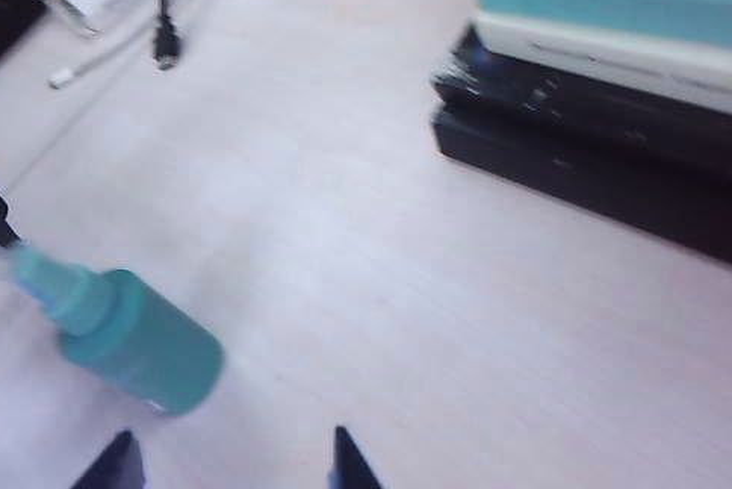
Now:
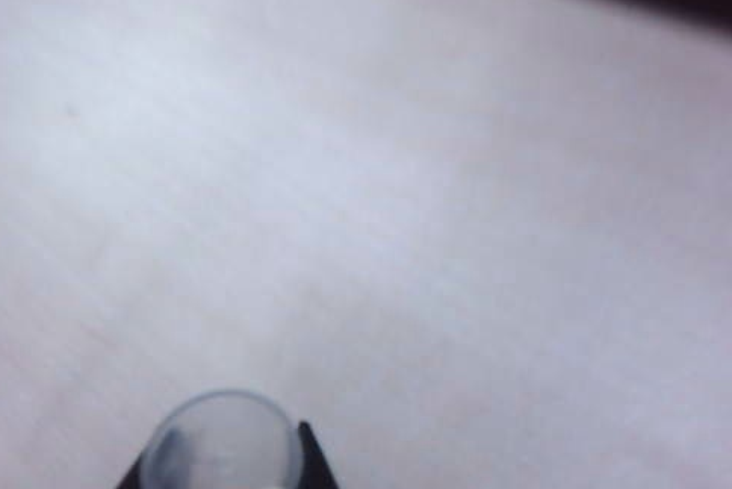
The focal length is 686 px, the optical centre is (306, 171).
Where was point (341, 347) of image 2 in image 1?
[541, 446]
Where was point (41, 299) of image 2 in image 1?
[379, 405]
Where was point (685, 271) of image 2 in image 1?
out of view
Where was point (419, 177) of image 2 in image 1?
[585, 355]
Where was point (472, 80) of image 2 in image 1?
[617, 300]
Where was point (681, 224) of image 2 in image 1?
out of view
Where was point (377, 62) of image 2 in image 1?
[561, 285]
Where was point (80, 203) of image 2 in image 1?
[396, 355]
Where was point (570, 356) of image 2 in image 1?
[666, 460]
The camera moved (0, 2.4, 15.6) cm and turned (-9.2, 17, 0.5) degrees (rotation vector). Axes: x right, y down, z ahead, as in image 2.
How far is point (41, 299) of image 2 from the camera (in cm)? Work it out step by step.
Match in image 1: (379, 405)
Lens distortion: small
Without the rotation = (379, 405) rotated by (9.2, -17, -0.5) degrees = (176, 289)
Shift in x = 176 - 41 = 135 px
Pixels from centre = 176 - 306 = -130 px
Depth = (focal length × move right - pixels from centre × move ahead) / shift = (686 × 0 - (-130) × 15.6) / 135 = (0 - (-2028)) / 135 = 2028 / 135 = 15.0 cm
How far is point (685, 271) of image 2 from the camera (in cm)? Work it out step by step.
Match in image 1: out of view, so can't triangulate
Depth by eye ≈ 12.7 cm
